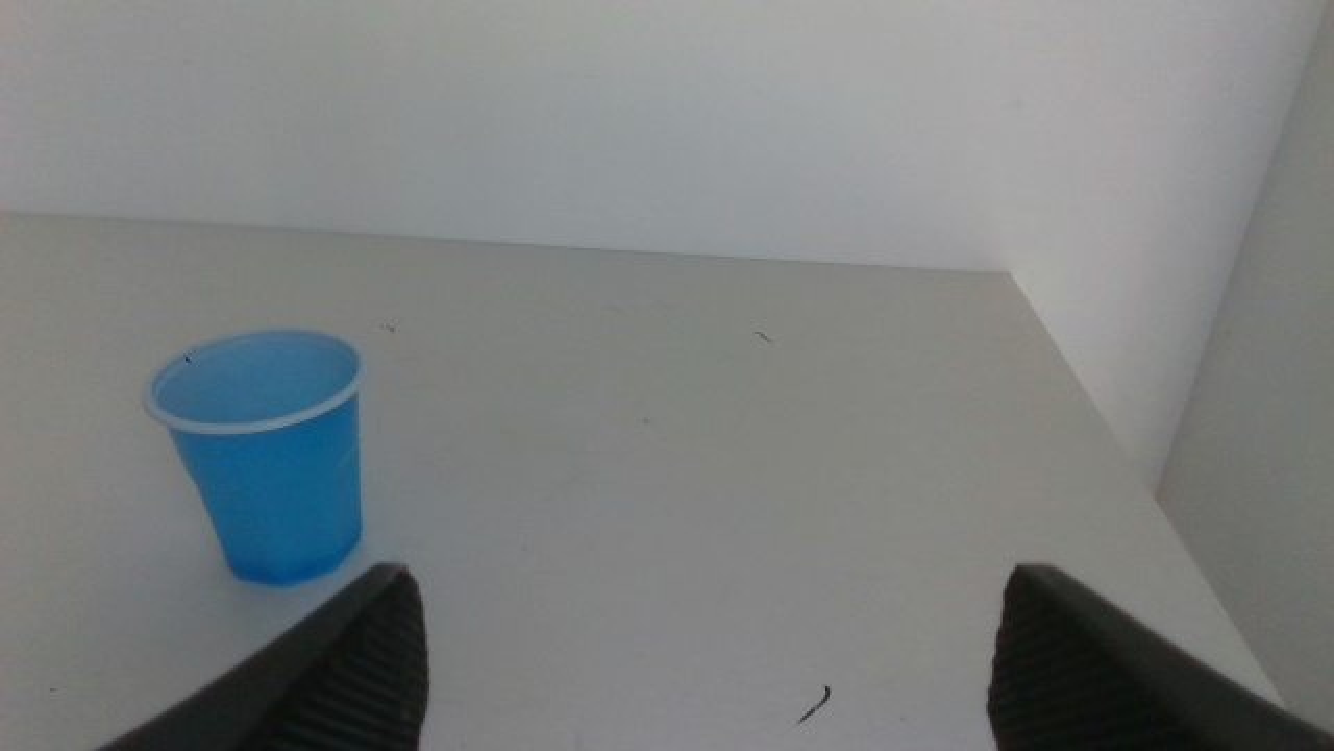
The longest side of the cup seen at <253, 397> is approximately 9 centimeters.
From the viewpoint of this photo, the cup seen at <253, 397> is 36 centimeters away.
